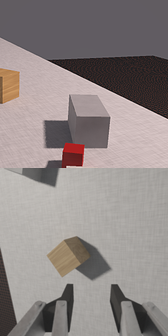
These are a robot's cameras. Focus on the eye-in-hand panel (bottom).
### Find the depth of the block @ (68, 255). A rough figure will do. Don't use digits.
Twenty-six centimetres.

### Pixel (88, 186): more than 20 centimetres from the lens or not?
Yes.

### Pixel (111, 169) is how far from the camera? A rough figure will do. Don't use digits.
Twenty-four centimetres.

### the depth at pixel (101, 330)? A rough figure will do. Don't use digits.
Thirty-four centimetres.

### Depth to pixel (145, 262), please. A rough figure will do. Don't use digits.
Twenty-six centimetres.

### Quick one: pixel (59, 284) nearer the lens than pixel (140, 250)?
No.

### I want to know how far pixel (5, 178) is from the camera. A rough figure will do. Don't use digits.
Thirty-four centimetres.

